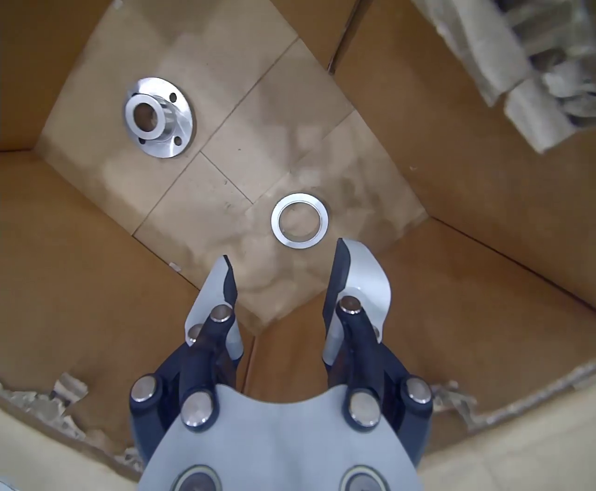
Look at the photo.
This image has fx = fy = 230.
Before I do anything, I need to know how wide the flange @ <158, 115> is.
About 5.0 cm
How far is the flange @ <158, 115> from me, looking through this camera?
About 16.1 cm
